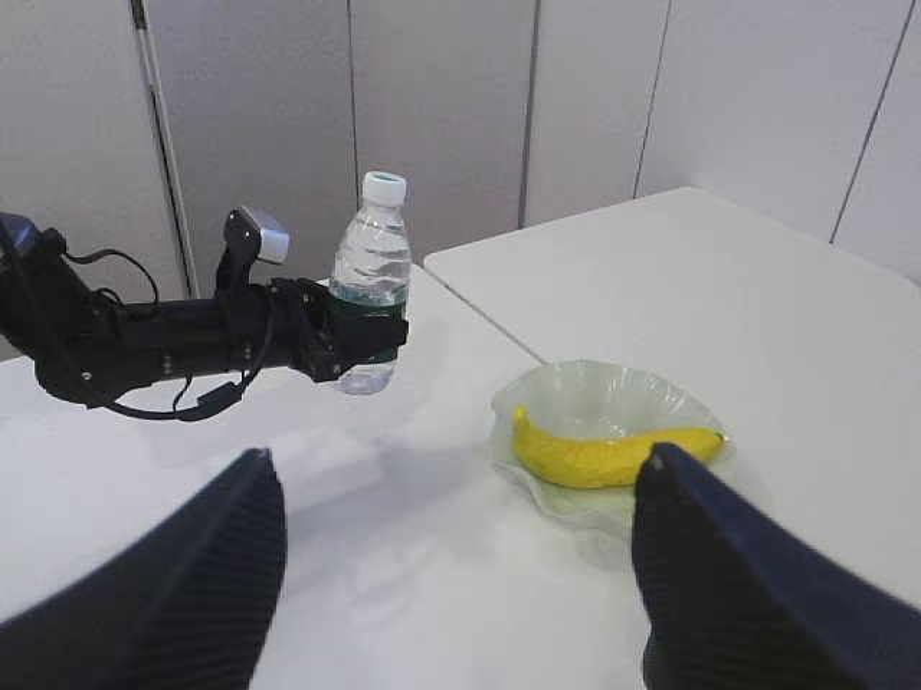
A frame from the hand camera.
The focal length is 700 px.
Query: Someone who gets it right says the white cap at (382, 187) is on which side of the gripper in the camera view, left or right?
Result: left
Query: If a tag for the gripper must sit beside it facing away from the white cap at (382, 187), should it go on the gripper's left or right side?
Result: right
